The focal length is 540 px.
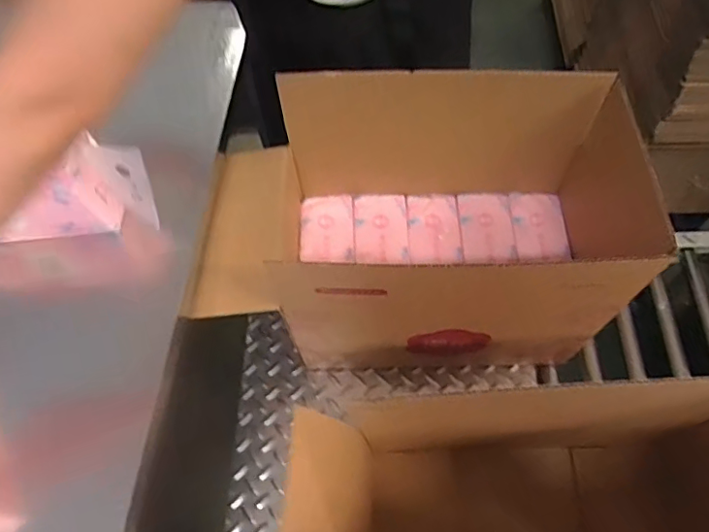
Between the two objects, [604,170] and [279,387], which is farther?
[279,387]

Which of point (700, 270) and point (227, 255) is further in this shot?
point (700, 270)

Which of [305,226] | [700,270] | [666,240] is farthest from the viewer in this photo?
[700,270]

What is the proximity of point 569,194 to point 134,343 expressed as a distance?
701 millimetres

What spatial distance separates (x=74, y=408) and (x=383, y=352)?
463mm

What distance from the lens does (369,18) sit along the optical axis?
26.12 inches

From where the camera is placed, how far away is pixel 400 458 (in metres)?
0.832

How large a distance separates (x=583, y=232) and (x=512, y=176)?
0.515 feet

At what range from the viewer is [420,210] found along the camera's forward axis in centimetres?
87.5

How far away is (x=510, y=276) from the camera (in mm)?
581

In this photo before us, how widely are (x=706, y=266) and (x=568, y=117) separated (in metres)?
0.464

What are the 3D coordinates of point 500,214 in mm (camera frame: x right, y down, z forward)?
(238, -84, 866)

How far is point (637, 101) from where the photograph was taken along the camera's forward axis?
1.171 metres

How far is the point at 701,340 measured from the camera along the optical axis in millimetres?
918

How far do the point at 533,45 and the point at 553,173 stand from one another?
1.305 meters

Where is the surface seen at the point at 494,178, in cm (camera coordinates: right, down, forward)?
(23.5, -14.7, 89.7)

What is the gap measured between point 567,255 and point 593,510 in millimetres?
376

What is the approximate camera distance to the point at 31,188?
1.411 ft

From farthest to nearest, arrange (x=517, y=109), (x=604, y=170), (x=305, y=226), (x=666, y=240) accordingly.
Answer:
(x=305, y=226) → (x=517, y=109) → (x=604, y=170) → (x=666, y=240)

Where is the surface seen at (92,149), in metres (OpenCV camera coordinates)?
(-0.293, -0.131, 0.633)

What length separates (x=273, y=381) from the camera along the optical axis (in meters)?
0.911

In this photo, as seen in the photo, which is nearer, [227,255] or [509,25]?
[227,255]

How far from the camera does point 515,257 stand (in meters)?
0.835
